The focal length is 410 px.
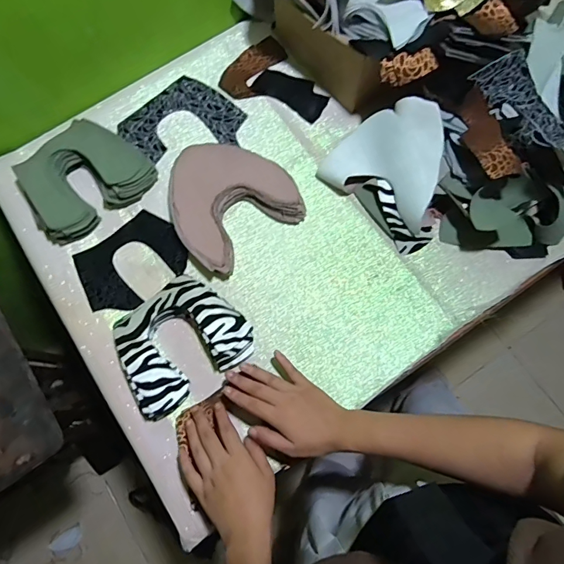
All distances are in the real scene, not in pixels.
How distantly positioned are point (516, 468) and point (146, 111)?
2.168 ft

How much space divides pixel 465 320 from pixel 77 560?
120.3 cm

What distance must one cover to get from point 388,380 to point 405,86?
38.0 cm

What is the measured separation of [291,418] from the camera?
18.76 inches

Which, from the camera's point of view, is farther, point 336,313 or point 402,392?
point 402,392

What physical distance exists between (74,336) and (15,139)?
0.312 metres

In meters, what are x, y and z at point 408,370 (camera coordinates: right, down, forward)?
(0.165, 0.116, 0.541)

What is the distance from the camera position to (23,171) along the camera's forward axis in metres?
0.574

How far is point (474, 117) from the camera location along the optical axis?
0.566m

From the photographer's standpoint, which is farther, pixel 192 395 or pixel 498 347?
pixel 498 347

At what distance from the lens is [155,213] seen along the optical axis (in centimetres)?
60.5

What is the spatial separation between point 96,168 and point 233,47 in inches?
11.77

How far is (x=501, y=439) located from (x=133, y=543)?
44.78 inches

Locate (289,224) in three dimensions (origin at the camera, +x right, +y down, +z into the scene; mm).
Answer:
(11, -83, 598)

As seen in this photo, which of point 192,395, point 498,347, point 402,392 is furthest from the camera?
point 498,347

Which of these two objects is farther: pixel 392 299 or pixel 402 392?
pixel 402 392

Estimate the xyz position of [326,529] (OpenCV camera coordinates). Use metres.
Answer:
(0.056, 0.310, 0.520)

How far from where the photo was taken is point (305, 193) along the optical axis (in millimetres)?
609

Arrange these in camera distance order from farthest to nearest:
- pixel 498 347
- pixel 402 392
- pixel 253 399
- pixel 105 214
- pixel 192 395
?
pixel 498 347 → pixel 402 392 → pixel 105 214 → pixel 192 395 → pixel 253 399

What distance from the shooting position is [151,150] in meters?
0.631

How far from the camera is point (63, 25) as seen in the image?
1.720 ft

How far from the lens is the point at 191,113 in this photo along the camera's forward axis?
2.116ft

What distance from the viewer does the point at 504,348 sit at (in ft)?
4.149
